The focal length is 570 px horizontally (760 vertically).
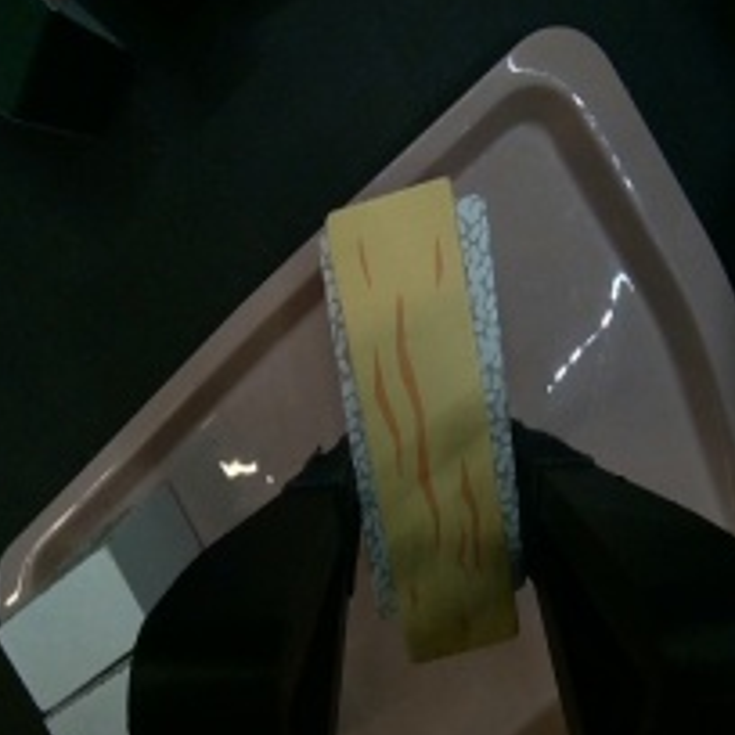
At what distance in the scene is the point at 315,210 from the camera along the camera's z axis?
18.9 cm

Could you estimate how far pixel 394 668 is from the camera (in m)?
0.21

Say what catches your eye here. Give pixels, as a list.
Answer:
- tray [628, 257]

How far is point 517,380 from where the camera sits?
19.4cm

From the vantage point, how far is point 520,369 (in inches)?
7.61
